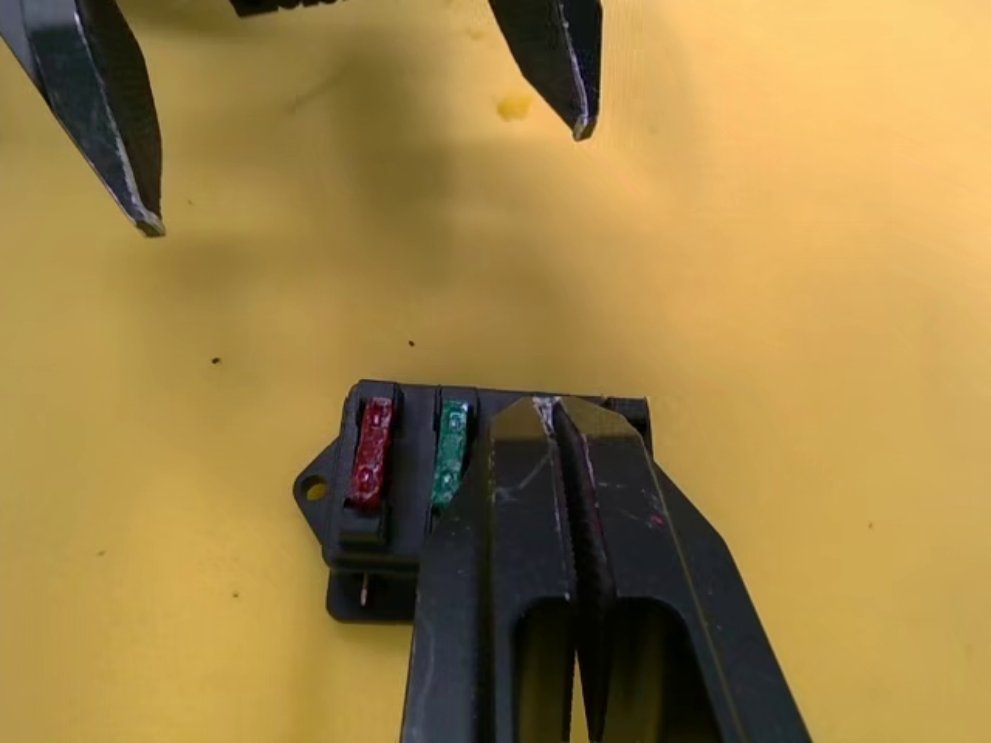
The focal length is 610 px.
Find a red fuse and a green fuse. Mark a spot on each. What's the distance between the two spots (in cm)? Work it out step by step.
Red fuse: pixel (377, 421), depth ~ 13.1 cm
Green fuse: pixel (452, 441), depth ~ 13.1 cm
Difference across the image ~ 1.7 cm
Depth difference = 13.1 - 13.1 = 0.0 cm
Total distance = sqrt(difference across the image**2 + depth difference**2) = sqrt(1.7**2 + 0.0**2) = 1.7 cm
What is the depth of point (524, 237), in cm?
18.4
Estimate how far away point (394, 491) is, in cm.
12.8
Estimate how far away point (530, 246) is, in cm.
18.3
